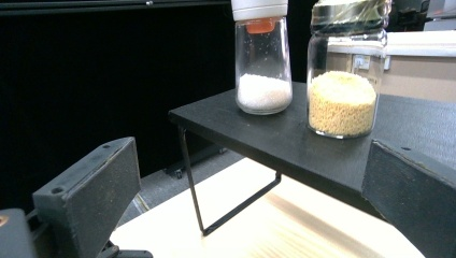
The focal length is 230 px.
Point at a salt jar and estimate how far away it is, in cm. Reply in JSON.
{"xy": [264, 73], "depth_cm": 24.5}
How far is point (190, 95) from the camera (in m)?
1.380
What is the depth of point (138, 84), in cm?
118.1
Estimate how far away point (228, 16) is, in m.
1.377
